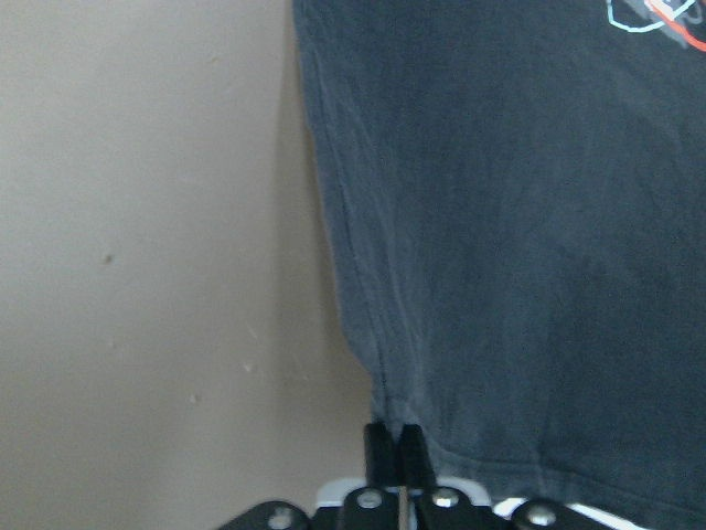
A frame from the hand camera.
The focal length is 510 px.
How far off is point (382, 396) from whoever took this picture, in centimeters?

16.6 centimeters

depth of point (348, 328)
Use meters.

0.200 meters

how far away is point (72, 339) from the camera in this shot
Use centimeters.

24.2 centimeters

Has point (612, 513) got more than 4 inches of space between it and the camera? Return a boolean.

true

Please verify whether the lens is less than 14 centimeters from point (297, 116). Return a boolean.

false

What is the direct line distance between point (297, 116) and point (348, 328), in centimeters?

14.7 centimeters

